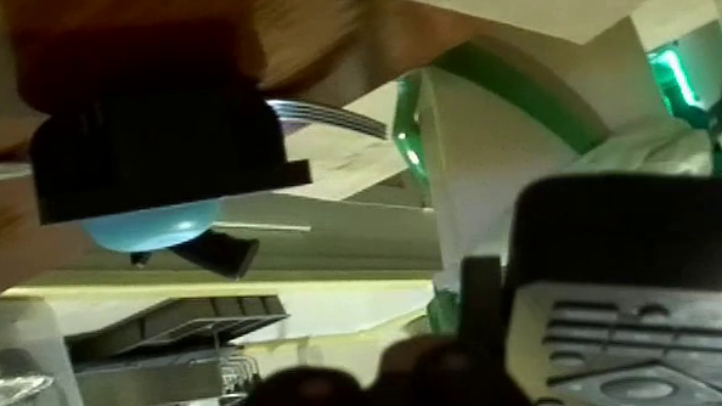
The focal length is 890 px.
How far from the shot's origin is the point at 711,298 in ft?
0.40

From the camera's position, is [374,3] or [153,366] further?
[153,366]

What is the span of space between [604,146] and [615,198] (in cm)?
42.0

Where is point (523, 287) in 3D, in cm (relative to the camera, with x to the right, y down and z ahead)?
(2.4, 1.2, 12.8)

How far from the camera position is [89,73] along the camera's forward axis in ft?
1.18

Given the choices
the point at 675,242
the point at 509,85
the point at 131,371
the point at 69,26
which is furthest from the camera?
the point at 131,371

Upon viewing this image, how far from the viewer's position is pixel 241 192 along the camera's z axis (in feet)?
1.18

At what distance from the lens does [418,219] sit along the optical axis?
5.938 ft

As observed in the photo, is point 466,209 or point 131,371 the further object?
point 131,371

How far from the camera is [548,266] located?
5.00 inches

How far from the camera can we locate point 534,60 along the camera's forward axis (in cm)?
53.0

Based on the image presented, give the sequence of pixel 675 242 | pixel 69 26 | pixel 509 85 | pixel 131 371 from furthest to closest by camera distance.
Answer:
pixel 131 371
pixel 509 85
pixel 69 26
pixel 675 242

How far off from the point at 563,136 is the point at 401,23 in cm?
17.9

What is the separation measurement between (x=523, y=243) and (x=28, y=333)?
4.197ft

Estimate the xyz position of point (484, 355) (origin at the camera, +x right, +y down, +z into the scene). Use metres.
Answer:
(0.017, 0.021, 0.122)

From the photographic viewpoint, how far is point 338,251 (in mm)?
1580

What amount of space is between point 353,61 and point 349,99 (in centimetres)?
4.4

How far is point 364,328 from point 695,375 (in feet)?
7.25

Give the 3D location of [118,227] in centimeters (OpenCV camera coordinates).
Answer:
(-10.6, 1.1, 41.9)

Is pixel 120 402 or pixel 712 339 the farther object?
pixel 120 402

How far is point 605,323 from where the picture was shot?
0.13 m

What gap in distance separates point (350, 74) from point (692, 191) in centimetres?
30.7

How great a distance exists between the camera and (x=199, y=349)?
5.434ft
